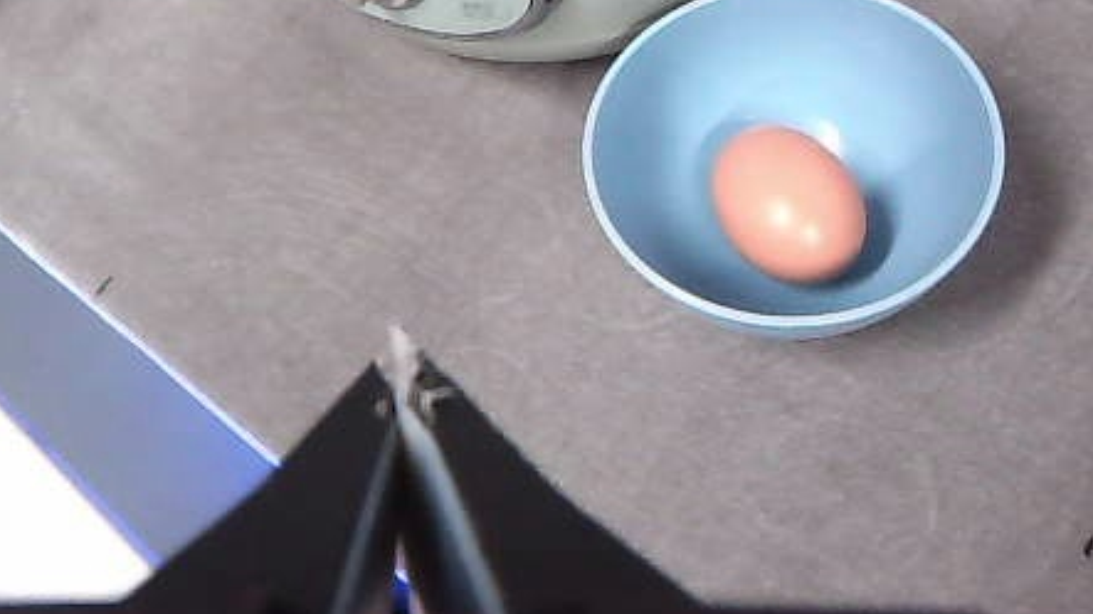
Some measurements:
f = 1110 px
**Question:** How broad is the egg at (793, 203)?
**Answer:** ~5.5 centimetres

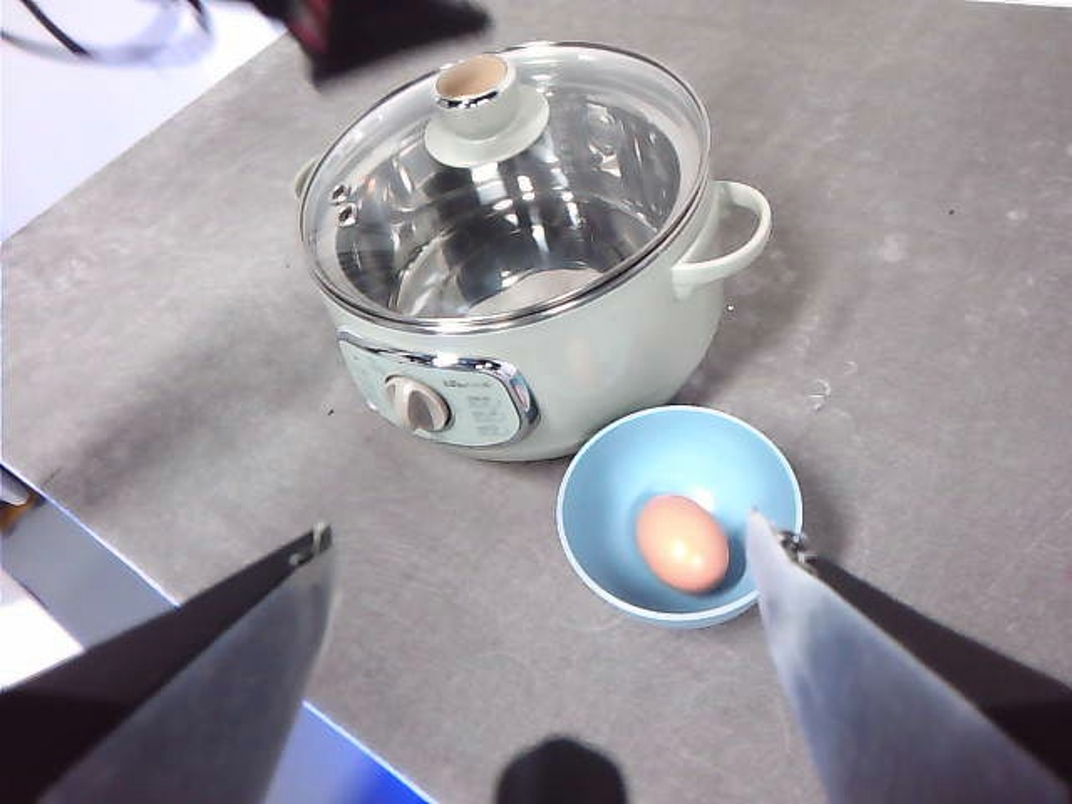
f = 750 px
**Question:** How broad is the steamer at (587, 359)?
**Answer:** ~22.9 centimetres

